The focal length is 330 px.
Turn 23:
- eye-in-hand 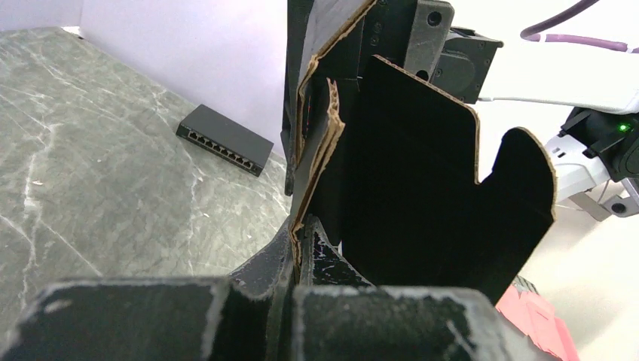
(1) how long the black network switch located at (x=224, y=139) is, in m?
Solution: 0.158 meters
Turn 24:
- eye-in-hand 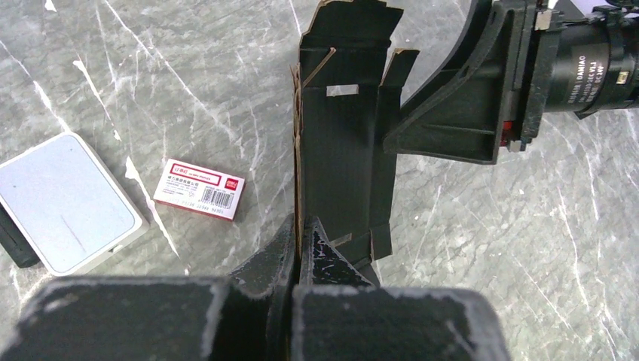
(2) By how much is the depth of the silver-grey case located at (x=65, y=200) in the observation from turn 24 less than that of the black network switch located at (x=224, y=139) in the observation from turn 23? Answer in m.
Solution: 0.326 meters
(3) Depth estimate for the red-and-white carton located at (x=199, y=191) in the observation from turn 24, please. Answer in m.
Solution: 0.280 meters
